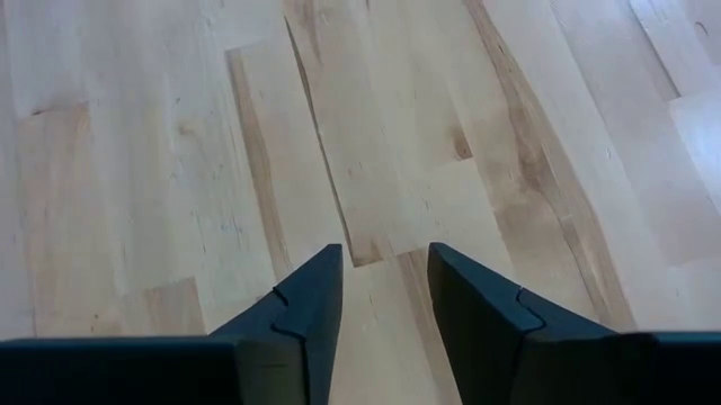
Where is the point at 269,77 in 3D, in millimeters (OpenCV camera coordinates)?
(-56, -78, 232)

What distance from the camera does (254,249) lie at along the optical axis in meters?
0.21

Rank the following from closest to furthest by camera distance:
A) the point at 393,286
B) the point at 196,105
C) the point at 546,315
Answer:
the point at 546,315 → the point at 393,286 → the point at 196,105

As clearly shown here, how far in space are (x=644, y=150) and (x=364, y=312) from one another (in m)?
0.20

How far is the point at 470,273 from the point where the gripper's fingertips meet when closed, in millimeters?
30

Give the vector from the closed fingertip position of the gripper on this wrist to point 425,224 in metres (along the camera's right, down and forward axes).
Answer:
(0.029, -0.004, 0.105)

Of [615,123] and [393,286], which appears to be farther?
[615,123]

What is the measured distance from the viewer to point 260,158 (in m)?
0.22

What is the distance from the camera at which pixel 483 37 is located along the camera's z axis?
0.24 meters

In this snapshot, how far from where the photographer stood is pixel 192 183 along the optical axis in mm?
217

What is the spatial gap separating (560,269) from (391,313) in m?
0.10

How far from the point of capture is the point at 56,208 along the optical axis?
0.696ft

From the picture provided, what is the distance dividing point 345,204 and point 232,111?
91 millimetres

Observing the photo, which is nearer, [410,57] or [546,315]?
[546,315]

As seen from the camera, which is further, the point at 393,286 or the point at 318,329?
the point at 393,286

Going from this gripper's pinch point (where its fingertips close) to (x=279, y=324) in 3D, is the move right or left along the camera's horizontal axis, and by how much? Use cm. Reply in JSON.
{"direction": "left", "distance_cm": 2.4}

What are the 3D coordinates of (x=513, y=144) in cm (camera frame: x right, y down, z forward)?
(9.6, -3.4, 22.5)

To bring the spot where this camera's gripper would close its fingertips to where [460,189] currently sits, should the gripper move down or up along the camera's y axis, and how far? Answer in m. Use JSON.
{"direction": "up", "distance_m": 0.025}

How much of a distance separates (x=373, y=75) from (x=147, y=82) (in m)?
0.14

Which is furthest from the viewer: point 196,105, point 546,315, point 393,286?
point 196,105

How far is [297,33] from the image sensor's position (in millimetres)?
239

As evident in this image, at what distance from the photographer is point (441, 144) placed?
225 mm

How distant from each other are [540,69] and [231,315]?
9.54 inches

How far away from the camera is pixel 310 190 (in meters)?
0.22

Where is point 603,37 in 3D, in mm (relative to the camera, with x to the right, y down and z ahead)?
(164, -109, 243)

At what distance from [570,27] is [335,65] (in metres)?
0.16

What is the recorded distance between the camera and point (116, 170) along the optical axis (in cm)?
21.8
